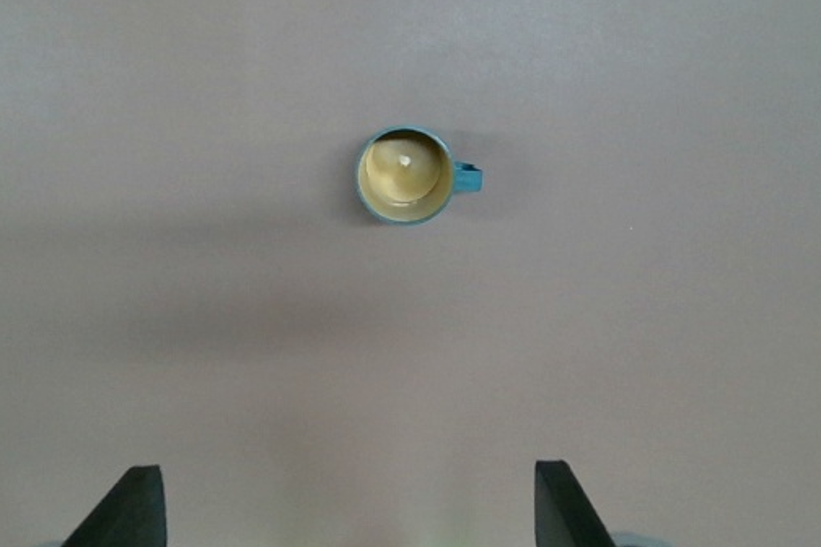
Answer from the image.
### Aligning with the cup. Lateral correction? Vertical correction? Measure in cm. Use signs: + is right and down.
(+2.7, -7.4)

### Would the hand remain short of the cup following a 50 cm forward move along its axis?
no

